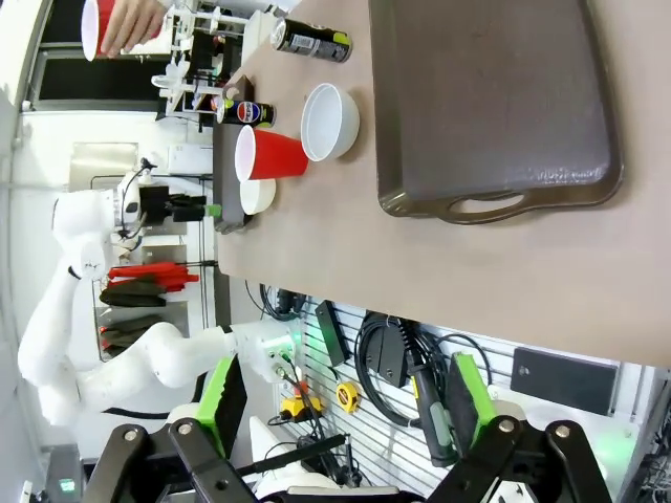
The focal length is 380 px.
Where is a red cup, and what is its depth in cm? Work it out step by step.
Pixel: (266, 154)
Edges: (268, 131), (273, 179)
Size in pixels = √((273 − 268)² + (179 − 131)²) = 48 px
Physical size ≈ 8.2 cm
Distance from the camera = focal length × physical size / size in pixels = 380 × 8.2 / 48 = 64.9 cm
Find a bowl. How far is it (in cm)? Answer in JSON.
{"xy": [329, 121], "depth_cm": 56.9}
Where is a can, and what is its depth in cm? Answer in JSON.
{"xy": [297, 37], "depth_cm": 47.4}
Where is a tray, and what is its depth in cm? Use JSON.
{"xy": [506, 117], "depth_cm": 32.0}
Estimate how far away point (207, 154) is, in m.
4.50
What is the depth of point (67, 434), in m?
3.45
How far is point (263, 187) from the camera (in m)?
0.75
